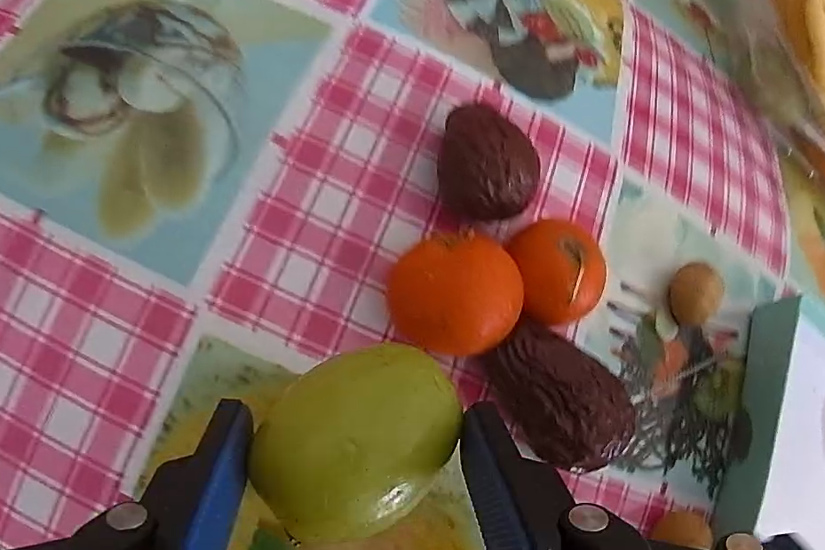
**Question:** Which way, left or right, would the long dark wrinkled fruit near (x=575, y=414) travel in the picture if someone kicked it straight away from the green fruit near (x=363, y=430)?
**Answer:** right

**Question:** To make the centring error on the long dark wrinkled fruit near (x=575, y=414) worse, should the camera be rotated right or left?
**Answer:** left

